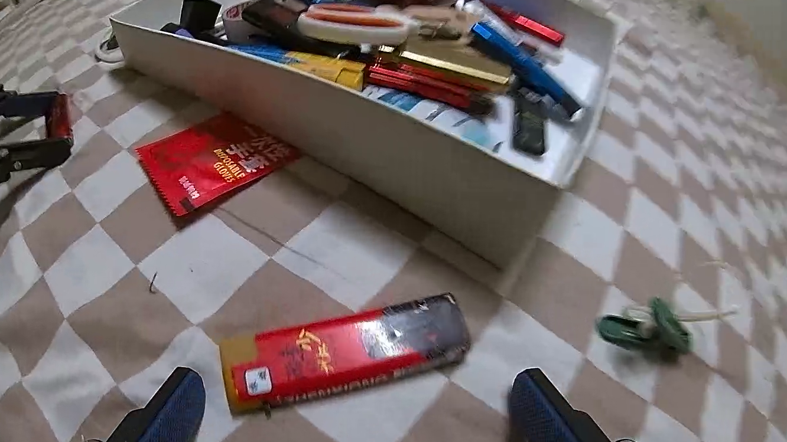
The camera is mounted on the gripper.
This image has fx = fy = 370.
(1) Which direction, left or right, is a sideways-moving arm going if it passes over the red foil glove packet near (217, 161) before the flat red-and-black lighter?
Solution: Right.
(2) Suppose wrapping paper unrolled sideways across the frame reached the flat red-and-black lighter first and the red foil glove packet near (217, 161) second. Which edge, left or right, did it start at?
Solution: Right.
(3) If this photo were flipped upside down, would the flat red-and-black lighter appear below the red foil glove packet near (217, 161)?
Solution: No.
